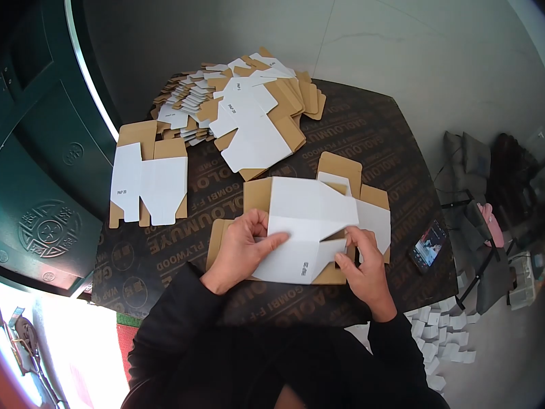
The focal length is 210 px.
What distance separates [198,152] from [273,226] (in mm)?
289

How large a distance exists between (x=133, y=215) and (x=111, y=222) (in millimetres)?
64

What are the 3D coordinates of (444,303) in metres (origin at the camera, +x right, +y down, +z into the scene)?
(1.208, 0.708, 0.982)

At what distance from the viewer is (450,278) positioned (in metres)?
0.387

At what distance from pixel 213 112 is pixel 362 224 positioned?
1.330 feet

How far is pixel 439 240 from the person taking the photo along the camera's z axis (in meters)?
0.424

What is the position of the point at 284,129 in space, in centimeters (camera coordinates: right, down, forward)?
(2.7, -17.9, 48.0)

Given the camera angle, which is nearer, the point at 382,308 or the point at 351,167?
the point at 382,308

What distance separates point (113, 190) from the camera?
0.375 metres

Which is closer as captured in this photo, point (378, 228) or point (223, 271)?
point (223, 271)

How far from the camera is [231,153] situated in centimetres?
42.8

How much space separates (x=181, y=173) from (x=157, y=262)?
18.9cm

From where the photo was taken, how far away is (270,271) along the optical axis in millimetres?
335

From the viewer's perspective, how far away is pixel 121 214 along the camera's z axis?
0.369 m

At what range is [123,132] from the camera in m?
0.398

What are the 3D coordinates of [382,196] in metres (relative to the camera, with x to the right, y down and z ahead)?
(0.269, -0.021, 0.466)

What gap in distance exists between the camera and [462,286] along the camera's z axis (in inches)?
42.47

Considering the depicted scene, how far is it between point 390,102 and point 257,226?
2.507 feet

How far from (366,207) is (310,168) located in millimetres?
159

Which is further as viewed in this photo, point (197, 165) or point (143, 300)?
point (197, 165)

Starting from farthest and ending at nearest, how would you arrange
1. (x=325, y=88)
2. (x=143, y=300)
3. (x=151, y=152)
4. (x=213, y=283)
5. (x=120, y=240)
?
(x=325, y=88) → (x=151, y=152) → (x=120, y=240) → (x=143, y=300) → (x=213, y=283)

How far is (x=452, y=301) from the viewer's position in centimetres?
95.6

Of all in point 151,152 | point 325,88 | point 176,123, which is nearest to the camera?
point 151,152
